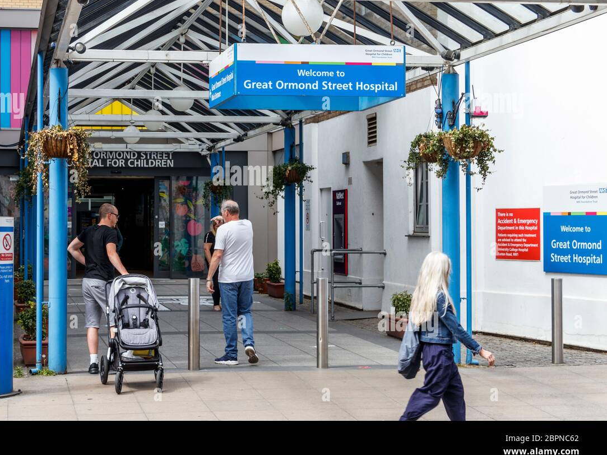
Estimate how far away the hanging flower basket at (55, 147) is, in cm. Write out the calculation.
Endpoints: (42, 147), (68, 147)
Real size ≈ 27.3 cm
Size in the image = 68 - 42 = 26 px
Focal length ≈ 880 px
Depth = focal length × real size / size in the image = 880 × 27.3 / 26 = 924.0 cm
